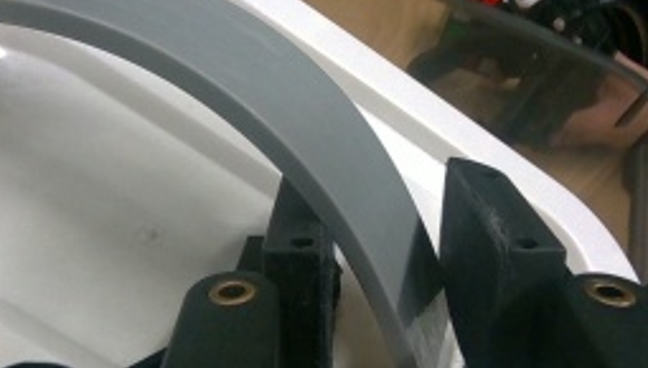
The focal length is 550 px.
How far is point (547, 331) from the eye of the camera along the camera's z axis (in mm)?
77

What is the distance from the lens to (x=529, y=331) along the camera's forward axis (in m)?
0.08

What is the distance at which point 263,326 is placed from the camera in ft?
0.21

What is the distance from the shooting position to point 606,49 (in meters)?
0.33

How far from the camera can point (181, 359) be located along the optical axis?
2.37 inches

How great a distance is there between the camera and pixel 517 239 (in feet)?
0.26

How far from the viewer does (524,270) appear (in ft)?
0.25

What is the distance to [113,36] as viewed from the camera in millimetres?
73

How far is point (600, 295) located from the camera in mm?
72
